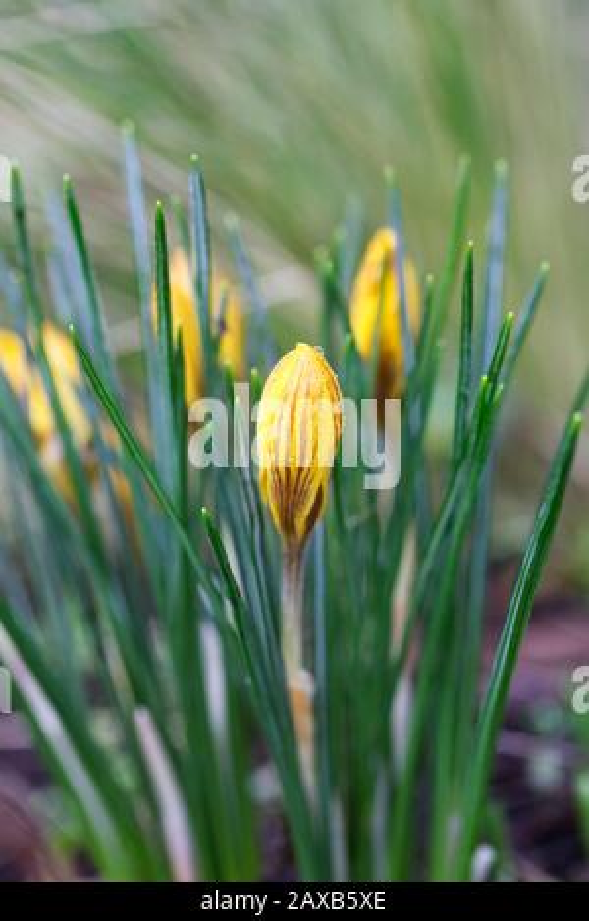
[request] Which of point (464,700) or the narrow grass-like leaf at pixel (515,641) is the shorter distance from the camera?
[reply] the narrow grass-like leaf at pixel (515,641)
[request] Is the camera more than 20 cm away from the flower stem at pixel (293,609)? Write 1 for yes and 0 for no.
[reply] 1
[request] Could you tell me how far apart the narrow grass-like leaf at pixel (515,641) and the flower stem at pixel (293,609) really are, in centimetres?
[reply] around 3.9 cm
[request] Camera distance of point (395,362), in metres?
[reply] around 0.352 m
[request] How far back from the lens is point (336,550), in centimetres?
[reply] around 33.1 cm
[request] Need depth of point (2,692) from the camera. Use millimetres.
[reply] around 366 mm
